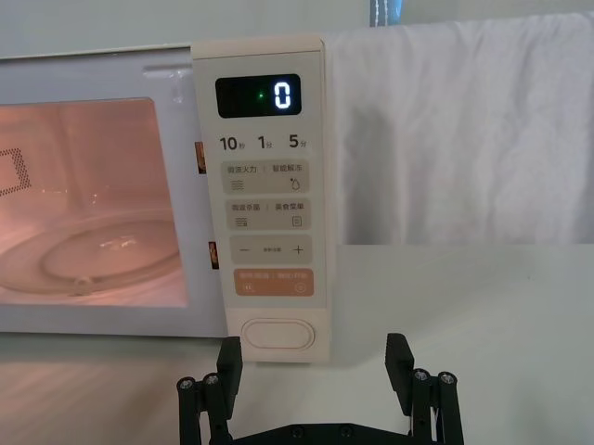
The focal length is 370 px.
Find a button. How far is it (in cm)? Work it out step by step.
Pixel: (263, 333)
Edges: (242, 334), (314, 334)
Apparent size = 314 − 242 = 72 px
Physical size ≈ 5.7 cm
Depth = focal length × physical size / apparent size = 370 × 5.7 / 72 = 29.3 cm
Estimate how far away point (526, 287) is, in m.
0.410
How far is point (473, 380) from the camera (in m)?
0.288
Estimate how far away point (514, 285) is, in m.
0.417
